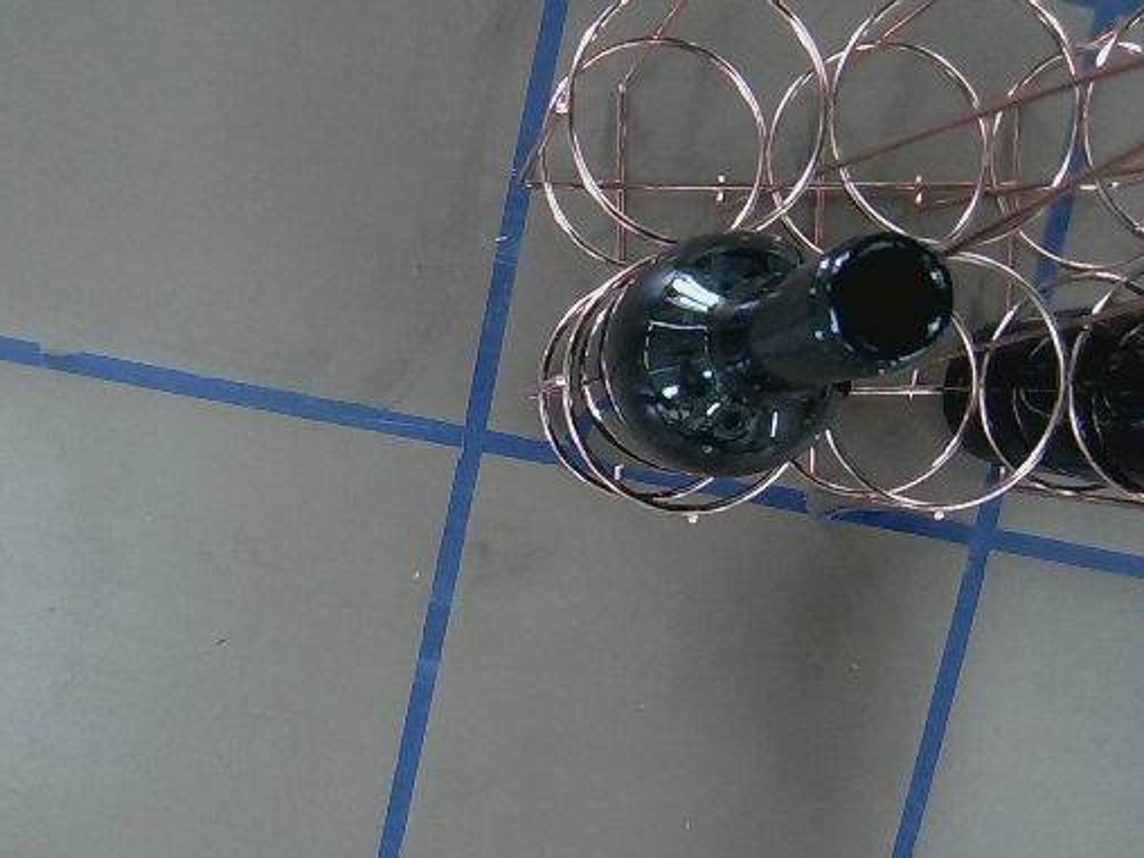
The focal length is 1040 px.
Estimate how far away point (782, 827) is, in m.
0.485
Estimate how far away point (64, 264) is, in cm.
44.0
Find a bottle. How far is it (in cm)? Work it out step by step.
Pixel: (739, 338)
Endpoints: (774, 465), (778, 240)
Size in the image = √((778 - 774)² + (465 - 240)²) = 225 px
Real size ≈ 6.3 cm
Distance = focal length × real size / size in the image = 1040 × 6.3 / 225 = 29.1 cm
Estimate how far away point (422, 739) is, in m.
0.473
